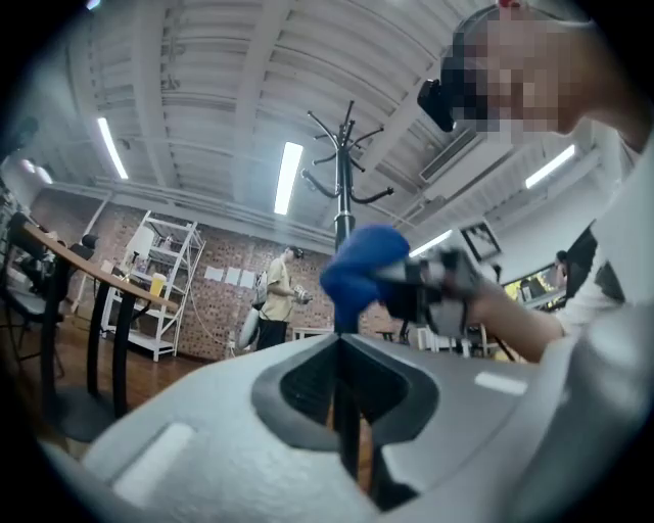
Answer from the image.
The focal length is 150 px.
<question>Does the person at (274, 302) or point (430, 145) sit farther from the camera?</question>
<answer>Of the person at (274, 302) and point (430, 145), the one with the larger depth is point (430, 145).</answer>
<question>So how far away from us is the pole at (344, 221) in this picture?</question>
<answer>Seen from the camera, the pole at (344, 221) lies at a depth of 37 cm.</answer>
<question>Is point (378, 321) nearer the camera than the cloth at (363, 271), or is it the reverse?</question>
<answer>Between the cloth at (363, 271) and point (378, 321), the nearer to the camera turns out to be the cloth at (363, 271).</answer>
